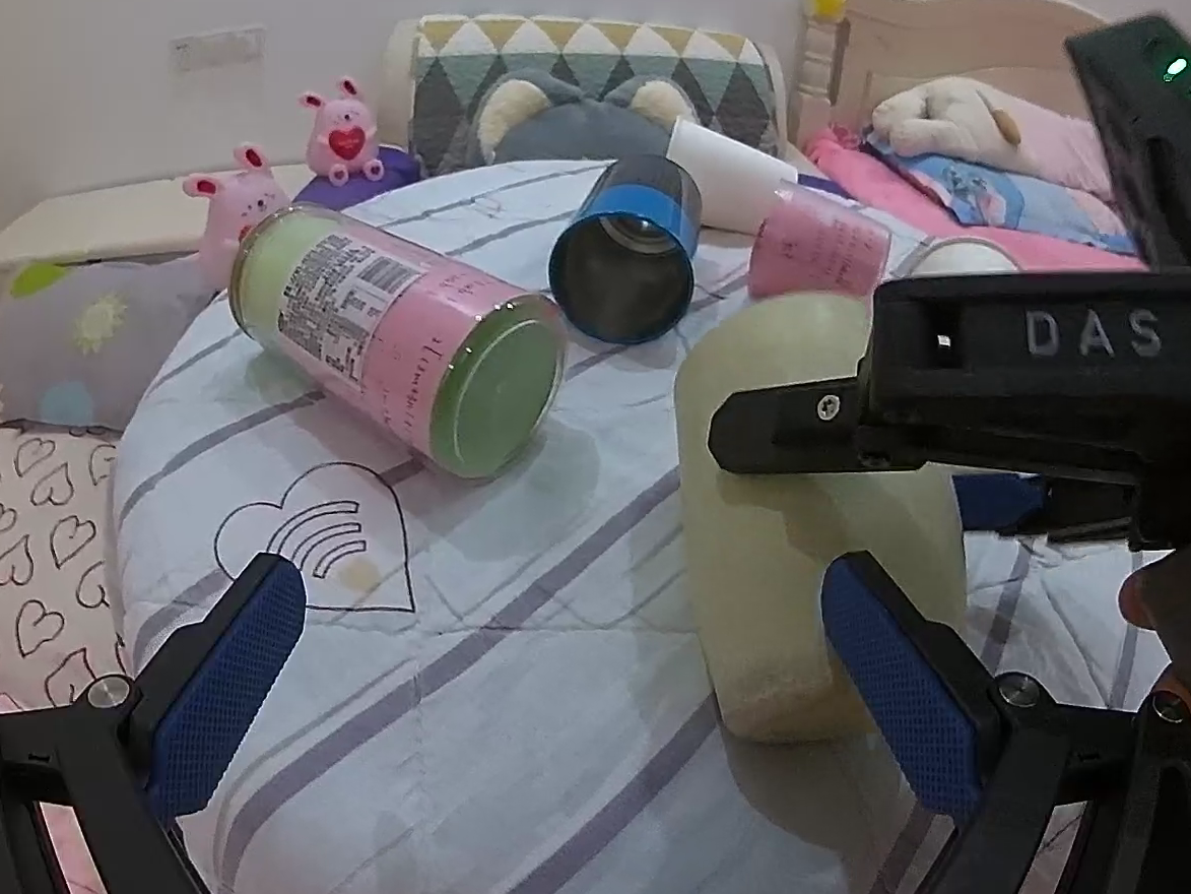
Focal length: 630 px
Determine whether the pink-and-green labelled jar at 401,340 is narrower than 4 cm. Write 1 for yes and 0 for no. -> 0
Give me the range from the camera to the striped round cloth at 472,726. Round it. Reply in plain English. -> The range from the camera to the striped round cloth at 472,726 is 14 cm.
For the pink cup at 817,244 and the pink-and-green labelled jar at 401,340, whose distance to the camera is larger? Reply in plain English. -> Depth comparison of the pink cup at 817,244 and the pink-and-green labelled jar at 401,340: the farther is the pink cup.
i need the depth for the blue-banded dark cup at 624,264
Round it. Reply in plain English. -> The estimated depth of the blue-banded dark cup at 624,264 from the camera is 27 cm.
